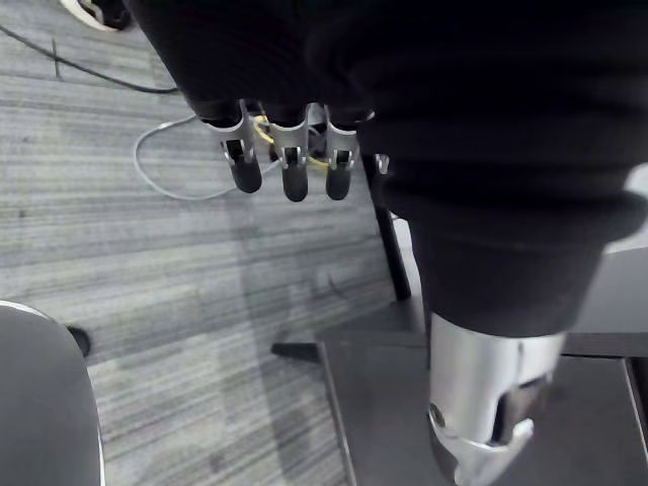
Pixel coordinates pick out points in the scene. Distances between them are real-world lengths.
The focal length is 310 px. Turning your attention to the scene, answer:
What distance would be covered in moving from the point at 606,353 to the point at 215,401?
2.009ft

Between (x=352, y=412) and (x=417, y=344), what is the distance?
0.173 m

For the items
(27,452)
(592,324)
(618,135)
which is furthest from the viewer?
(592,324)

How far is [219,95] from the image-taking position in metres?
0.078

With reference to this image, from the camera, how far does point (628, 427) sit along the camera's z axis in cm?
18.8

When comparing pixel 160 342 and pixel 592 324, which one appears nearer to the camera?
pixel 592 324

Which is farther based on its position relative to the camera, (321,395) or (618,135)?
(321,395)

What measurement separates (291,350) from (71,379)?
1.719 ft

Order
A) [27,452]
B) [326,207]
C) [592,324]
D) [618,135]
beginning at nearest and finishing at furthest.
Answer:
[618,135] < [27,452] < [592,324] < [326,207]

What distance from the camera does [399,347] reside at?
0.330m

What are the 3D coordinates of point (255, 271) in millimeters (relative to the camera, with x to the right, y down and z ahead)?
(-181, 43, 704)

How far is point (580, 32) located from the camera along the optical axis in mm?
35

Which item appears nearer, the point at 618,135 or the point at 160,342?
the point at 618,135

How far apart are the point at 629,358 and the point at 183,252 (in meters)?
0.656

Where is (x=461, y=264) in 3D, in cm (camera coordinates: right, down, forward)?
(2.1, 0.2, 5.1)

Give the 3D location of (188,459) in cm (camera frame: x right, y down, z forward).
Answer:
(-26.2, 37.0, 54.9)

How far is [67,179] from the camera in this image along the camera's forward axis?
0.533m

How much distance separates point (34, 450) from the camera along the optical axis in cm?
11.2

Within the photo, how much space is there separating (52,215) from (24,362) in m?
0.525

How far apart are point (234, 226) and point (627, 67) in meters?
0.712

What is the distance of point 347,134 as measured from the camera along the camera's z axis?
0.142 metres

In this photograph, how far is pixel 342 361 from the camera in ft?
1.370

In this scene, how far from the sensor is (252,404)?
2.086 feet
